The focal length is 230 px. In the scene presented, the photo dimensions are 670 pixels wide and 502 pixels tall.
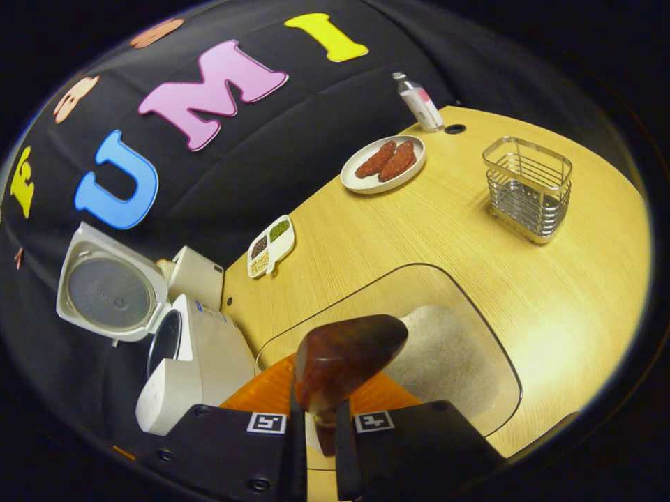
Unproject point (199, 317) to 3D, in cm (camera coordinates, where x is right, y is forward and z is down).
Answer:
(-21.1, 28.8, 11.8)

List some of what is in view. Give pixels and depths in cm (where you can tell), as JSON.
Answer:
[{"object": "wire chopstick holder", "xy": [529, 188]}, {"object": "wooden spoon", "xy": [344, 359], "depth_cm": 6.6}, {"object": "clear tray", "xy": [476, 327]}]

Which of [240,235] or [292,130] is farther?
[240,235]

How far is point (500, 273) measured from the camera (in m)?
0.214

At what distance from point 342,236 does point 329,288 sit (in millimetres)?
122

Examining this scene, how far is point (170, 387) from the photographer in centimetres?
12.9

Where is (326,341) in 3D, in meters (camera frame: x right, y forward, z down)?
(-0.002, 0.070, 0.035)

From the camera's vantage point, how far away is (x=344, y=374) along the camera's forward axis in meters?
0.067

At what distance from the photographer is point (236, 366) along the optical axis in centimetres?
24.7

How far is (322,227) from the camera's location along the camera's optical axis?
1.602 feet

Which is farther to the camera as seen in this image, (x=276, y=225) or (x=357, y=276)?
(x=276, y=225)

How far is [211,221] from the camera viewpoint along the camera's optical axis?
1.994 feet

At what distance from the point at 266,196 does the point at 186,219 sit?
26.7 cm

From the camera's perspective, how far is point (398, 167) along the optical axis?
42.2 cm

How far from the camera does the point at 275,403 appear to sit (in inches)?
2.95

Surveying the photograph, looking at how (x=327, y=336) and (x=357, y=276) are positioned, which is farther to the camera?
(x=357, y=276)

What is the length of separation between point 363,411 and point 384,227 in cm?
33.7

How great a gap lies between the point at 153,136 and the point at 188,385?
0.673 meters
